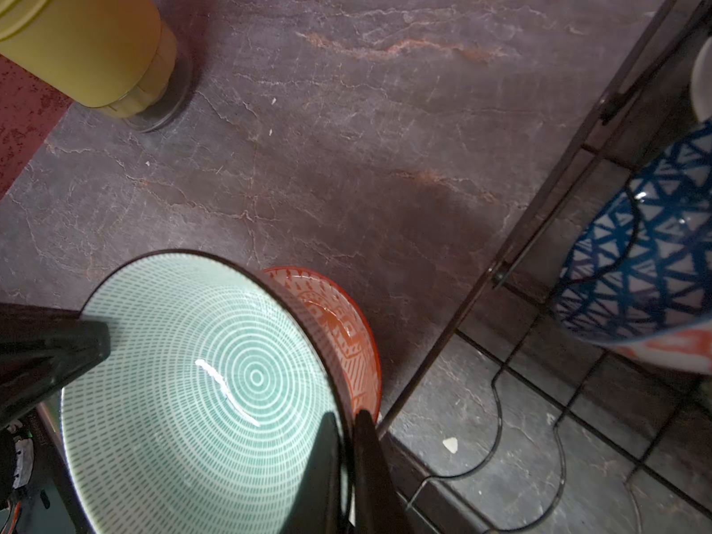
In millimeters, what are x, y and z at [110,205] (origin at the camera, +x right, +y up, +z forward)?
(-252, 59, 293)

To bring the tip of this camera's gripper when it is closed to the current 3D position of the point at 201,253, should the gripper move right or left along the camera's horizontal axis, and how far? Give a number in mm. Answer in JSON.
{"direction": "left", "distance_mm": 43}

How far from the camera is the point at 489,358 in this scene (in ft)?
0.65

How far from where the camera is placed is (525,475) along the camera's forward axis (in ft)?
0.60

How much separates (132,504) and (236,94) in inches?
11.55

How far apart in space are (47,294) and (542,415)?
0.44 m

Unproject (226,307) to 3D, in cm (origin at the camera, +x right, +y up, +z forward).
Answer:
(-5.6, -1.6, 12.7)

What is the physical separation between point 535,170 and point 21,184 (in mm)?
529

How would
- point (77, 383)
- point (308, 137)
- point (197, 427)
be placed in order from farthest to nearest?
1. point (308, 137)
2. point (197, 427)
3. point (77, 383)

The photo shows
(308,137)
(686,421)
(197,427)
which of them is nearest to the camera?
(197,427)

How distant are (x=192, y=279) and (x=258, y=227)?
0.15m

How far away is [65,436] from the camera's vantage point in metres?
0.11

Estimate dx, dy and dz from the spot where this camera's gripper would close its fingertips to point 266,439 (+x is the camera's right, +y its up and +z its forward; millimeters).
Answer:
(-34, -24, 39)

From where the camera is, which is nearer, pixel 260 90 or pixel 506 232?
pixel 506 232

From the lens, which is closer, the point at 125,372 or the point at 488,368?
the point at 125,372

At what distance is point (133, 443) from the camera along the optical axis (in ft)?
0.40

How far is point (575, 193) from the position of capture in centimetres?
20.2

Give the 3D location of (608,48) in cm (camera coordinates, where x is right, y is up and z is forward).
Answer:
(17.3, 14.0, 21.1)

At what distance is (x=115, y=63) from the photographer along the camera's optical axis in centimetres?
22.7

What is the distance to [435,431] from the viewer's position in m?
0.20

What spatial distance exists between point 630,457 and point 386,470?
16.1 centimetres

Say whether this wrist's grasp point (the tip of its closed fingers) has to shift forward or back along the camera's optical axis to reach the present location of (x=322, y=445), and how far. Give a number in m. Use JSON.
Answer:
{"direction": "back", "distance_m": 0.017}

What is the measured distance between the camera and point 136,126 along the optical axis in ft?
0.94

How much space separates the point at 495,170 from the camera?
21.5 centimetres

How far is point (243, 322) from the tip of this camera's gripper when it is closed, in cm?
6.2

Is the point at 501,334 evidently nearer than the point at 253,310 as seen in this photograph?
No

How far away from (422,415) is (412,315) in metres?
0.06
